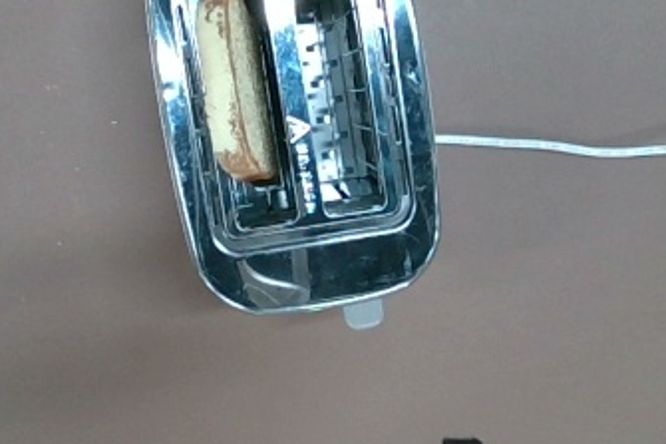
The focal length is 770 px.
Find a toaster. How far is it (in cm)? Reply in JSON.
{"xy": [293, 92], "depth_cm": 44.6}
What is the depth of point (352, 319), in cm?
50.6
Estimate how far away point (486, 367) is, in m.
0.648
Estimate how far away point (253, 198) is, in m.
0.461
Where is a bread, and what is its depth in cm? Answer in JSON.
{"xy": [233, 82], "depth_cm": 44.4}
